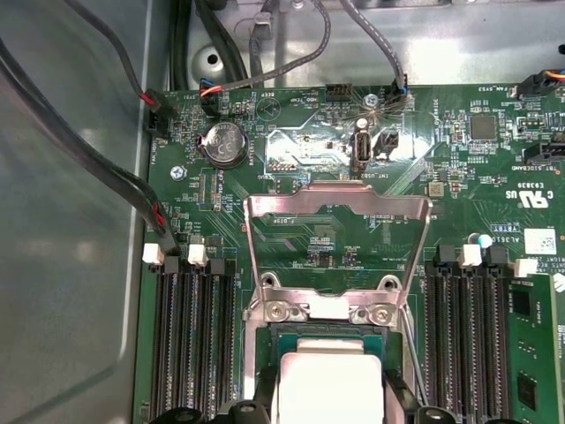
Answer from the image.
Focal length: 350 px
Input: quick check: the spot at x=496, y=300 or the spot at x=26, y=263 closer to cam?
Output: spot at x=26, y=263
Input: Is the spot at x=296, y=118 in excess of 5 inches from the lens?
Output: yes
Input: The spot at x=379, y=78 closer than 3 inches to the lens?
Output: no
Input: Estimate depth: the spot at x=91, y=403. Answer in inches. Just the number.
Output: 5.4
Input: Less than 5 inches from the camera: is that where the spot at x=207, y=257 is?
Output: no
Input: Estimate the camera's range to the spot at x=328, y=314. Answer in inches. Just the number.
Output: 6.1
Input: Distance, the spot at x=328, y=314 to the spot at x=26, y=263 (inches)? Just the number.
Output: 4.5
